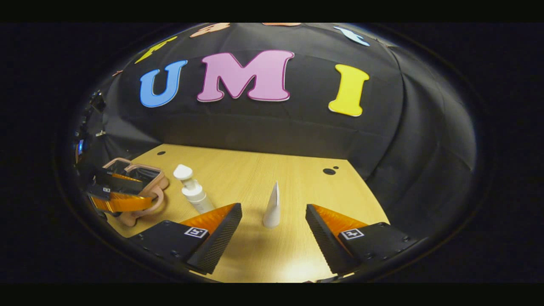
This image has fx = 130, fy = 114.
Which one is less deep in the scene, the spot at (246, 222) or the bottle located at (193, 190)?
bottle located at (193, 190)
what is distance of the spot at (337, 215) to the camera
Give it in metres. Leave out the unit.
0.106
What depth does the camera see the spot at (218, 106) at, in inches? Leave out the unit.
17.3
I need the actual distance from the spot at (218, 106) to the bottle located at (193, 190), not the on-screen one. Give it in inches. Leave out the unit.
16.0
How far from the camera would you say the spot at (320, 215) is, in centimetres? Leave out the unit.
11.2
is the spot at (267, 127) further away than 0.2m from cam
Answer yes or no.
Yes
